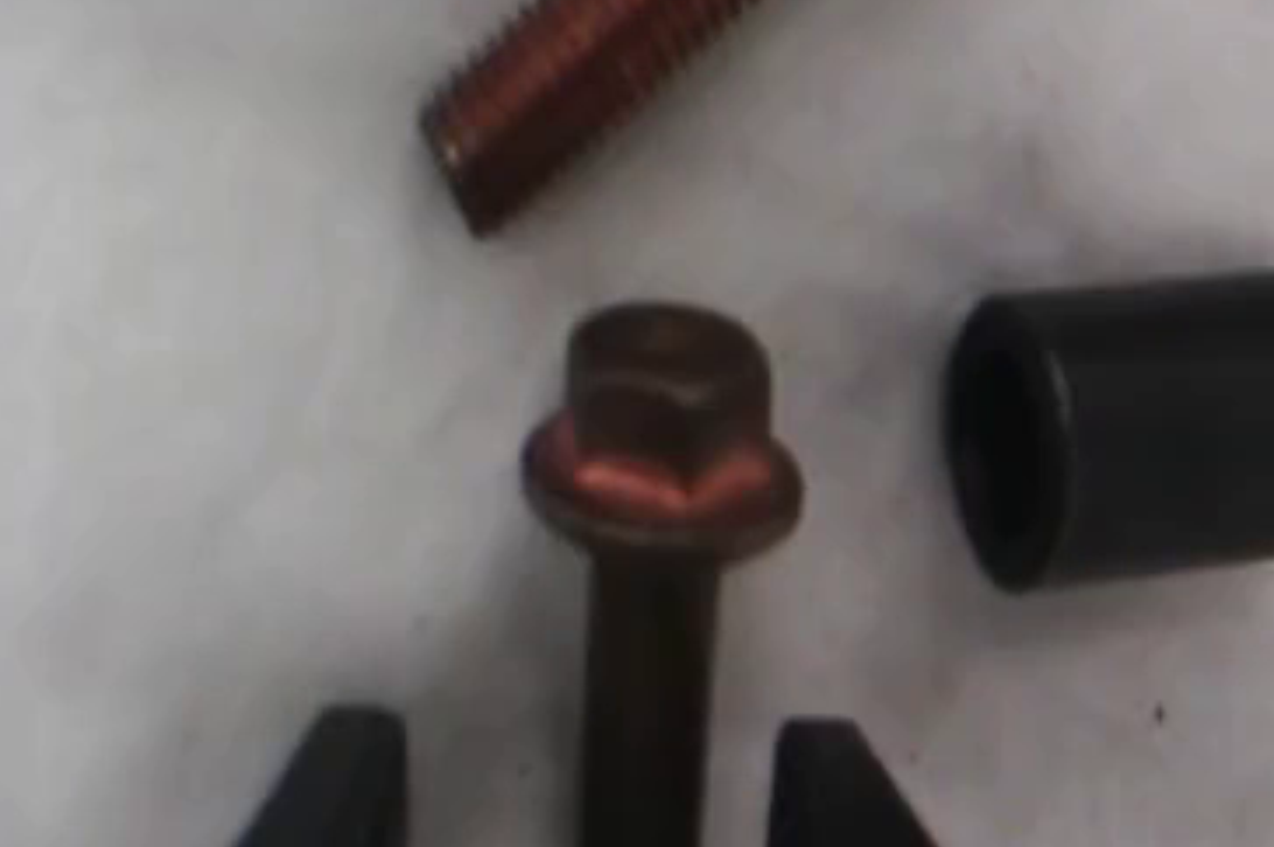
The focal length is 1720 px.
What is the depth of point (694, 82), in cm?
11.4
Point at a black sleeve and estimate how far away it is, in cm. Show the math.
Location: (1195, 425)
Edges: (1178, 281), (1205, 564)
Apparent size = √((1205 − 1178)² + (564 − 281)²) = 284 px
Real size ≈ 1.9 cm
Depth = focal length × real size / apparent size = 1720 × 1.9 / 284 = 11.5 cm
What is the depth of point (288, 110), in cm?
10.9
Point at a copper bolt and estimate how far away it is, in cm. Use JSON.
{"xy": [642, 726], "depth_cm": 10.9}
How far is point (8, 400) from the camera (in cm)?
10.8
